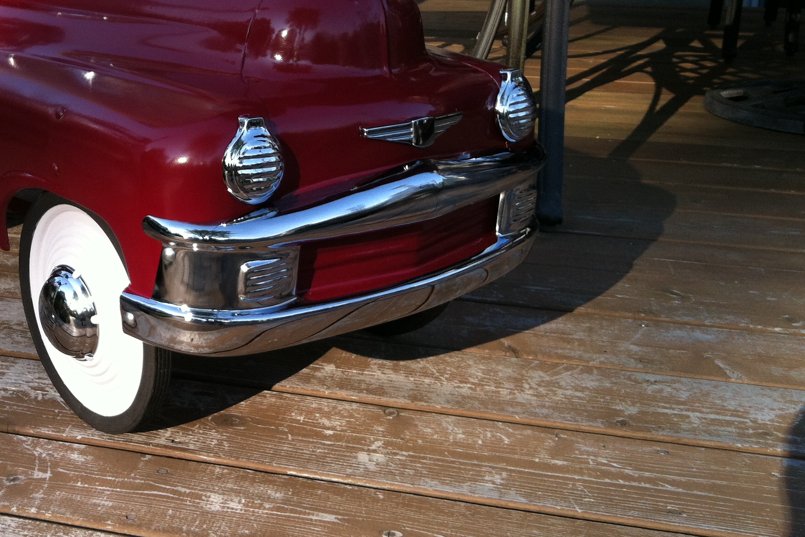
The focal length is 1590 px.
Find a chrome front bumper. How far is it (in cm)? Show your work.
Pixel: (272, 243)
Edges: (125, 318), (533, 197)
Apparent size = sqrt((533 - 125)^2 + (318 - 197)^2) = 426 px
Real size: about 41.2 cm
Depth = focal length * real size / apparent size = 1590 * 41.2 / 426 = 153.8 cm
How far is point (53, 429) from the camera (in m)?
1.69
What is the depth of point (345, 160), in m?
1.59
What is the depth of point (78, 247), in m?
1.67
